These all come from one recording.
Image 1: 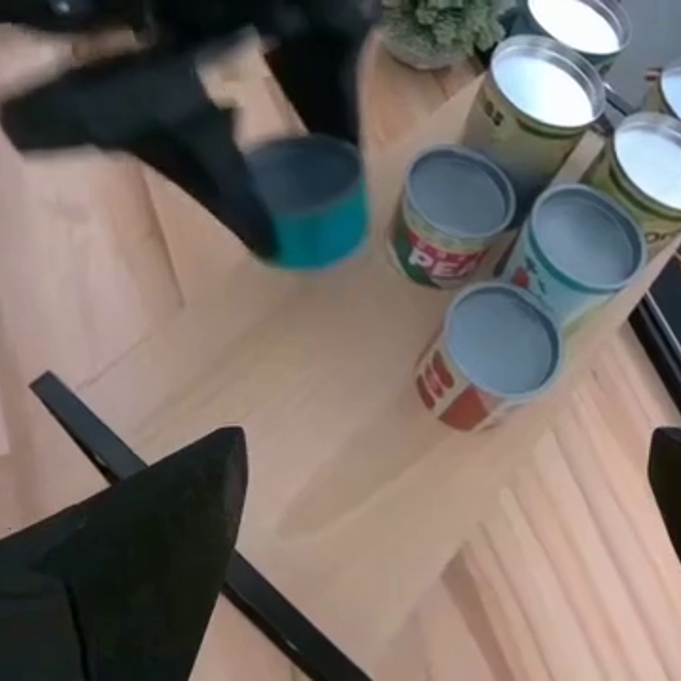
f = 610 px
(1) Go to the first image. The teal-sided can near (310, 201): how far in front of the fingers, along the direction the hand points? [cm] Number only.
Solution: 17.5
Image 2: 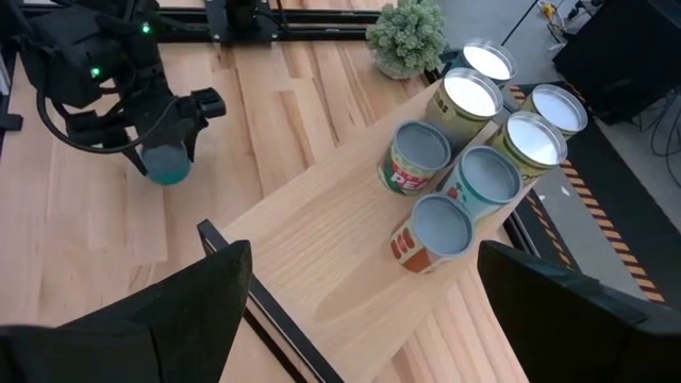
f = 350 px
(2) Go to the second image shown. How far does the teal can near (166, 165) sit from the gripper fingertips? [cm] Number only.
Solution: 42.5
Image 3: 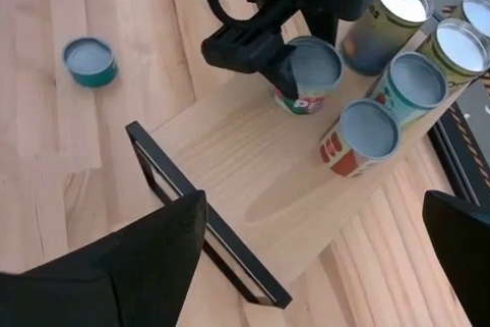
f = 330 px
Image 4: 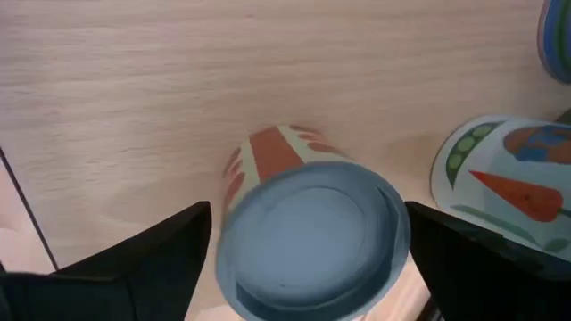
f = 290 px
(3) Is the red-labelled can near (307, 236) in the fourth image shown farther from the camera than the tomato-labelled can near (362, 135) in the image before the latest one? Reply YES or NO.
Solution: NO
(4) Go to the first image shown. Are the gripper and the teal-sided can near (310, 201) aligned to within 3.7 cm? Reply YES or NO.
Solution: NO
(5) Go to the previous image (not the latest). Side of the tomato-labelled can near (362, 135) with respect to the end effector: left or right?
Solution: right
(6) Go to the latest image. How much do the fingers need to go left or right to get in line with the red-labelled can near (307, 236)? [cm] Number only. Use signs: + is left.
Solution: 0.2
